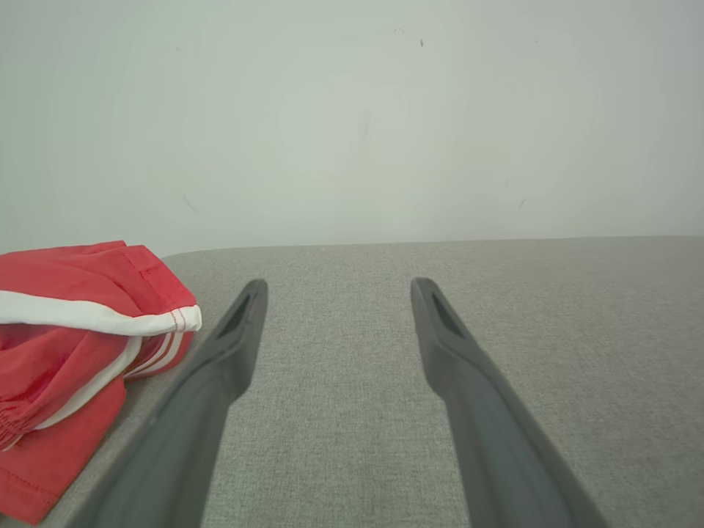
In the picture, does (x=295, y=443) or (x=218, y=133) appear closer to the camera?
(x=295, y=443)

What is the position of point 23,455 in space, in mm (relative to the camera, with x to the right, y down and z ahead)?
(-193, 113, 186)

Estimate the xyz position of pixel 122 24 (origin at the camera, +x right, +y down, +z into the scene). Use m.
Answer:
(-0.357, -0.374, 0.532)

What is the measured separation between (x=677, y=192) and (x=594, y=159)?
0.561 feet

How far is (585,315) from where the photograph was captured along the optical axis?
0.311 metres

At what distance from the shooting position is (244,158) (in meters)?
0.614

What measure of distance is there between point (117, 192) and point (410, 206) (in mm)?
544

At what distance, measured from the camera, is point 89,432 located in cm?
20.8

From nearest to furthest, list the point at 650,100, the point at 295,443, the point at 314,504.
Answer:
the point at 314,504, the point at 295,443, the point at 650,100

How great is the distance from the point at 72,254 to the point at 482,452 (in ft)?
1.029

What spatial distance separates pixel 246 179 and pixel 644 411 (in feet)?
1.981

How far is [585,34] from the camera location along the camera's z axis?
53.1cm

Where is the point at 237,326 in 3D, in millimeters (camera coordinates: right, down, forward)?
(-29, 16, 87)

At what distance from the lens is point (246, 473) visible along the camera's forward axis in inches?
7.87

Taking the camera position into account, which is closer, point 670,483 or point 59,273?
point 670,483

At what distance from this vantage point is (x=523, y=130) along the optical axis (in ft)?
1.933

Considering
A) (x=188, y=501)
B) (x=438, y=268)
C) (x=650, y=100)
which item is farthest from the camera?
(x=650, y=100)

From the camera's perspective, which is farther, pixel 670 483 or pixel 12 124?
pixel 12 124

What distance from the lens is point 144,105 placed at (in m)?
0.580

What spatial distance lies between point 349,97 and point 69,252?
45.8 centimetres

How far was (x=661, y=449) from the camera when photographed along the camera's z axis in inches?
8.00

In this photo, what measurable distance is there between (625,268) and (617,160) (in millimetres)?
322

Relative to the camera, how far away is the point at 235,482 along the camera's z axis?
195mm
